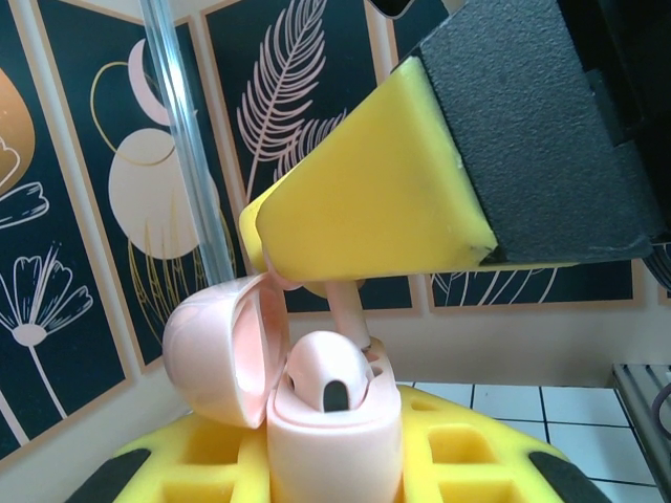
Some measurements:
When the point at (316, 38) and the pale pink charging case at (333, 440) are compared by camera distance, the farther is the point at (316, 38).
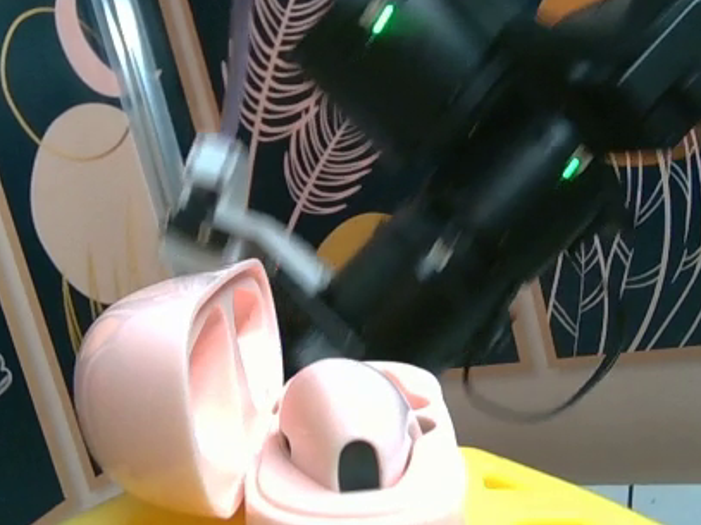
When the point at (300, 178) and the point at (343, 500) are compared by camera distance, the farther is the point at (300, 178).
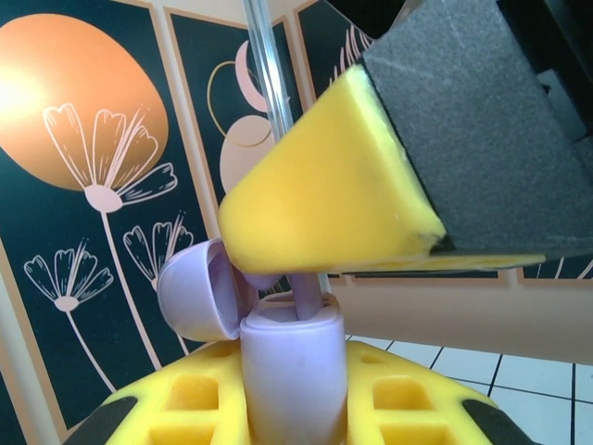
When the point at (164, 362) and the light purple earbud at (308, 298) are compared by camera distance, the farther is the point at (164, 362).
